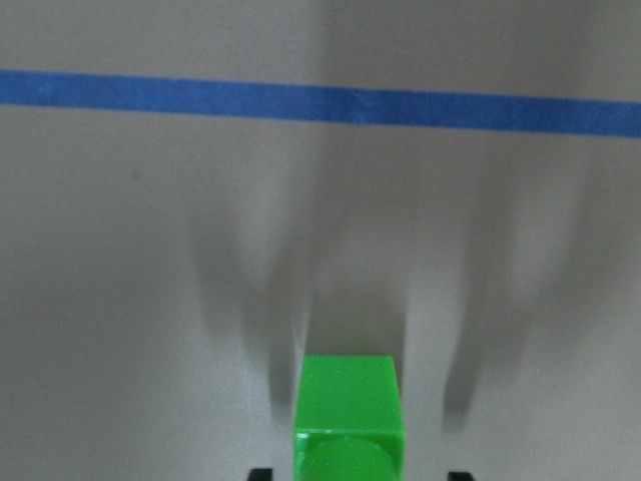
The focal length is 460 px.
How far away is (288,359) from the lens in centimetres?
16.6

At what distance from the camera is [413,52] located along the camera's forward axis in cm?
13.3

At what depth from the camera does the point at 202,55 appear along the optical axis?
135 millimetres

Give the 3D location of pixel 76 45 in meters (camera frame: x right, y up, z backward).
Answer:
(-0.072, 0.057, -0.136)

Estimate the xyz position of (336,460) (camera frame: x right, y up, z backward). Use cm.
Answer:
(0.4, -5.9, -12.4)

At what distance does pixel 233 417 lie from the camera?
174mm

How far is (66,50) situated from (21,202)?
52mm

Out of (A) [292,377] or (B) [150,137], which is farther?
(A) [292,377]

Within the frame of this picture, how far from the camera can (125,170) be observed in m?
0.147

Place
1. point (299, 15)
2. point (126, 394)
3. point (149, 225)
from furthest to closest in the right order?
point (126, 394) → point (149, 225) → point (299, 15)

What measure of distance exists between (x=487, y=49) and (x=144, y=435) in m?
0.180

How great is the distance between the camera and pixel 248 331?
16.3 centimetres

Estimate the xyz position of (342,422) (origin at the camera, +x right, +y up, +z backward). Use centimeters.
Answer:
(0.6, -5.3, -13.3)

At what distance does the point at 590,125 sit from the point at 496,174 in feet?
0.098

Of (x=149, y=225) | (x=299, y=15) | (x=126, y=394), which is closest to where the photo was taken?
(x=299, y=15)

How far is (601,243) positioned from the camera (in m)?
0.148

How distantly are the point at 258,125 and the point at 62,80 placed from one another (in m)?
0.060

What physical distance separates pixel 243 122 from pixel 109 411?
121 millimetres

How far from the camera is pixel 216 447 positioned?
7.05 inches

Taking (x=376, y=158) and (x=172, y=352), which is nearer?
(x=376, y=158)

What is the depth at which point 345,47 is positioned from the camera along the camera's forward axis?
133mm

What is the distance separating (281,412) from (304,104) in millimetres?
111

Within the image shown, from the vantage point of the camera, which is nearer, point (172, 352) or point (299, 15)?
point (299, 15)
